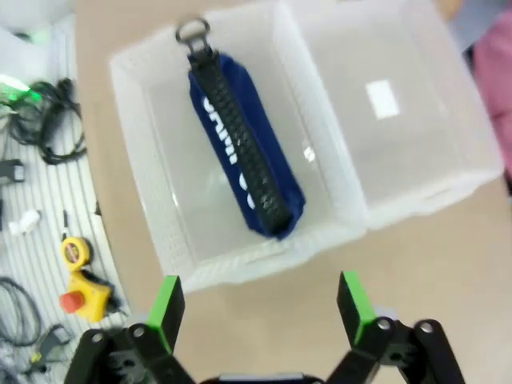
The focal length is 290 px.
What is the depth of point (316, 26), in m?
0.35
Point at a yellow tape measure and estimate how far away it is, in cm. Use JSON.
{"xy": [75, 251], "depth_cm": 46.9}
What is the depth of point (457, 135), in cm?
33.4
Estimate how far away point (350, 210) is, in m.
0.30
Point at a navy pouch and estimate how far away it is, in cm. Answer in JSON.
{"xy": [225, 98], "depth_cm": 26.5}
